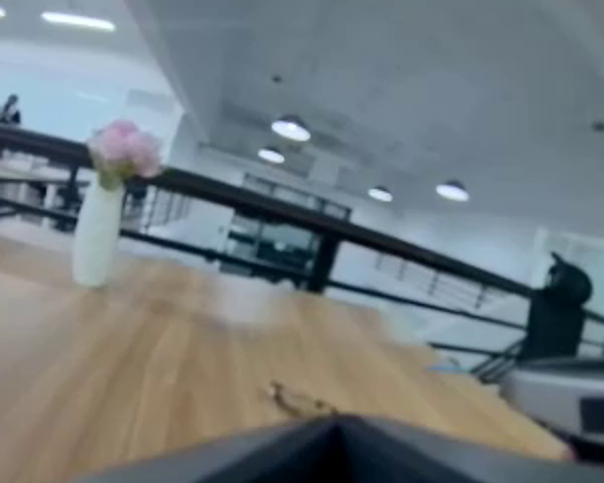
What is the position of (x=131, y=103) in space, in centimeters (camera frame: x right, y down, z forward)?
(-271.3, -220.4, 438.6)

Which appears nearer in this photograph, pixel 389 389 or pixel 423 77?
pixel 389 389

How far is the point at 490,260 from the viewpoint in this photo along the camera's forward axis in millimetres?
5282

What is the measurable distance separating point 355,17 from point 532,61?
6.790 ft

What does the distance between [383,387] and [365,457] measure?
40.3cm

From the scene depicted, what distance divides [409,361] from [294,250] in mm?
6700

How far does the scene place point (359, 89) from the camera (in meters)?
4.399

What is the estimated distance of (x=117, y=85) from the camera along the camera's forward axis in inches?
166.66

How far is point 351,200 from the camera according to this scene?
23.930ft

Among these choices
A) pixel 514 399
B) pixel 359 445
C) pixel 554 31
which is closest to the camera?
pixel 359 445

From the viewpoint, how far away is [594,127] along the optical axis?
301.0 centimetres

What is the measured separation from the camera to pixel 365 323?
771mm

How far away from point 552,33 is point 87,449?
157.50 inches

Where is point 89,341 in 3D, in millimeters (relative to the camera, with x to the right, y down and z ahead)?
(-273, 122, 338)

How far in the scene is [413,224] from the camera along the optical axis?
6981 millimetres

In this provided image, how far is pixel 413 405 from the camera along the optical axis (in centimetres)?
39.8

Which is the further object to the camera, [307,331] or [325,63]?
[325,63]

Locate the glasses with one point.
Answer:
(298,399)
